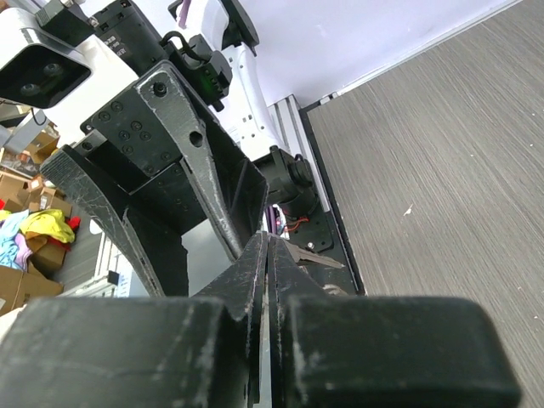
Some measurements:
### At what distance from the camera does point (371, 263) appear?
0.488m

### Point (280, 187) is how far from point (503, 59)?
0.437m

### Point (503, 59) closer than point (521, 342)? (Y/N)
N

### Order point (280, 187) and point (0, 295) by distance to the camera: which is closest?
point (280, 187)

### How far apart are point (0, 295) and point (441, 227) in real space, point to point?
2.286m

### From this vantage point, how far off is point (441, 227)?
0.464m

### distance from point (521, 342) to point (371, 263)?
0.192m

